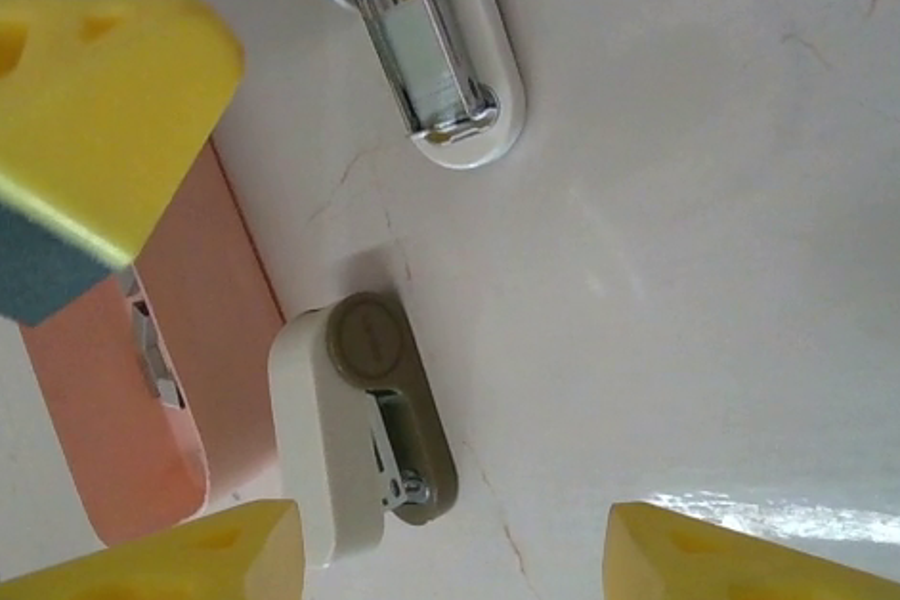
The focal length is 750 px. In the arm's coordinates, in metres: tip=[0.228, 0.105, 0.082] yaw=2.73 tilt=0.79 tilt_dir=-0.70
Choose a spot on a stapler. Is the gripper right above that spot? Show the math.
Stapler: pixel (438, 37)
Spot straight below the gripper: (713, 371)
Offset right in the picture ≈ -0.060 m
Offset up in the picture ≈ 0.063 m
Picture right, in the arm's axes = (cos(yaw), sin(yaw)) = (cos(2.73), sin(2.73)) = (-0.916, 0.400)
Picture up, in the arm's axes = (-sin(yaw), cos(yaw)) = (-0.400, -0.916)
Move = offset right × picture right + offset up × picture up = -0.060 × (-0.916, 0.400) + 0.063 × (-0.400, -0.916) = (0.030, -0.082) m
Goal = tip + move = (0.228, 0.105) + (0.030, -0.082) = (0.258, 0.023) m
Distance to move = √(0.030² + (-0.082)²) = 0.087 m
Lined up (within 0.02 m)? 0.087 ≥ 0.02, so no
